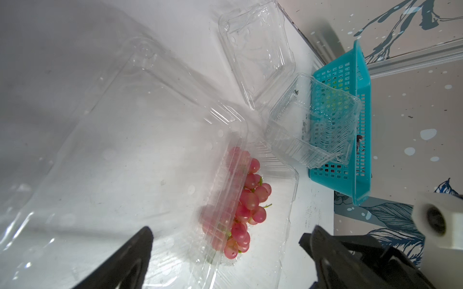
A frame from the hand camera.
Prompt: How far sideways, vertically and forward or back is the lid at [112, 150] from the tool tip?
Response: I'd say 10.0 cm to the left, 1.9 cm up and 5.8 cm forward.

